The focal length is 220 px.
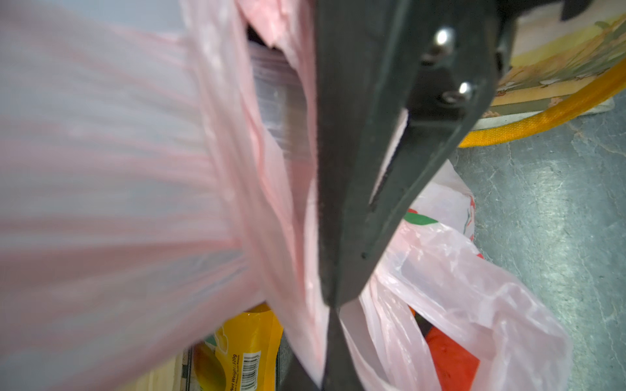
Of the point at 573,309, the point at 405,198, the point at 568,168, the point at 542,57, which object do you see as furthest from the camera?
the point at 568,168

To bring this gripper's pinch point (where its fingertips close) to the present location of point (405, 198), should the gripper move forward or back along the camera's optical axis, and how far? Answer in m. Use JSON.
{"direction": "back", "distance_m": 0.028}

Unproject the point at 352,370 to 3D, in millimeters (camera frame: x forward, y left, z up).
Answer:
(62, -10, -47)

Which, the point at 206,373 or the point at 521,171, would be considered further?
the point at 206,373

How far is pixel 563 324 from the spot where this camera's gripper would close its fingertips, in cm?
30.1

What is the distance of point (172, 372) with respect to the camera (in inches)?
8.11

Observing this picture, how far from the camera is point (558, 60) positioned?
0.196 metres

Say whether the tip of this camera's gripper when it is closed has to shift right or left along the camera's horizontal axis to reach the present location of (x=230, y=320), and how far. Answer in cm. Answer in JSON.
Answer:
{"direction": "left", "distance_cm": 10.8}

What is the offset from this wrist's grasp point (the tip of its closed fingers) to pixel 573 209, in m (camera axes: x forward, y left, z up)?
(0.148, -0.284, 0.032)

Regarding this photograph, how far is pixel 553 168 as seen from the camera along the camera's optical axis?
255 mm

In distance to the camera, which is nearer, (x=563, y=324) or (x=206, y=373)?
(x=563, y=324)

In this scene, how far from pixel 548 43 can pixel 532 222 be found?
0.175 metres

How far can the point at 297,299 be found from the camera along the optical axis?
3.21 inches

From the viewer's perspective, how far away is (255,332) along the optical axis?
27.3cm

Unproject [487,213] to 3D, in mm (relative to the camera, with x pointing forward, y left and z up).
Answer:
(272, -211, -25)

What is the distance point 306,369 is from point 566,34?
0.277 m

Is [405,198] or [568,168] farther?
[568,168]

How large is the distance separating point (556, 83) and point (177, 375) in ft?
1.632

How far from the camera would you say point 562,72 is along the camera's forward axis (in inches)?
8.50

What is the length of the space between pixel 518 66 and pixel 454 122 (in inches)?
8.50

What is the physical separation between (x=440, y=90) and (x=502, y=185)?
0.964 feet

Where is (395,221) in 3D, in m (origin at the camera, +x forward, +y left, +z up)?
(0.072, -0.026, -0.009)

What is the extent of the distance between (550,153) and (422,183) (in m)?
0.314

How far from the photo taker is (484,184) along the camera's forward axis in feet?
0.916

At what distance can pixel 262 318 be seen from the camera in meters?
0.277

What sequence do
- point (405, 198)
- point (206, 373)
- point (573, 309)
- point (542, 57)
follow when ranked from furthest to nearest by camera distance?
point (206, 373), point (573, 309), point (542, 57), point (405, 198)

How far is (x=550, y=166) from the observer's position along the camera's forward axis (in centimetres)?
25.6
